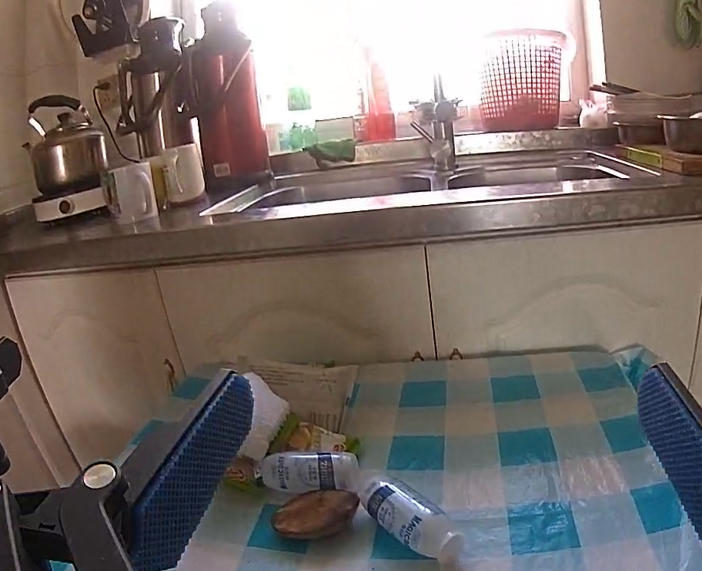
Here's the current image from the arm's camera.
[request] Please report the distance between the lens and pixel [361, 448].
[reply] About 48.5 cm.
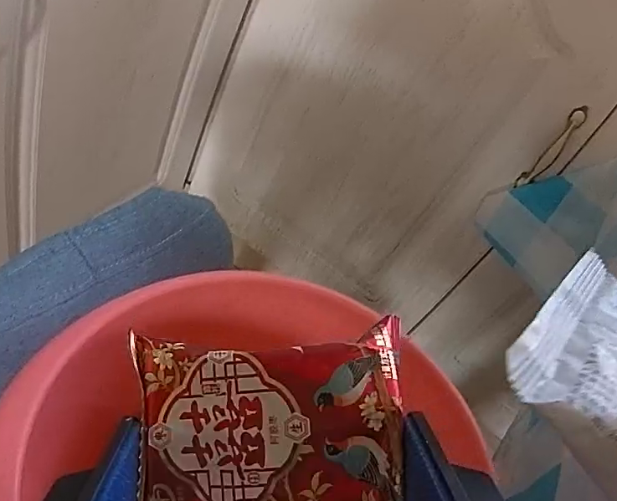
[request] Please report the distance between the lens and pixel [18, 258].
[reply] About 22.4 cm.
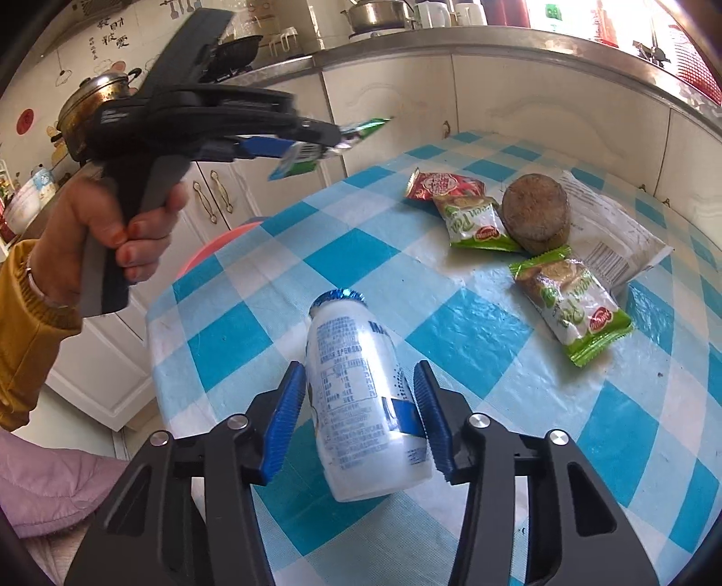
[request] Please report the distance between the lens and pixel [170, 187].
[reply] About 13.4 cm.
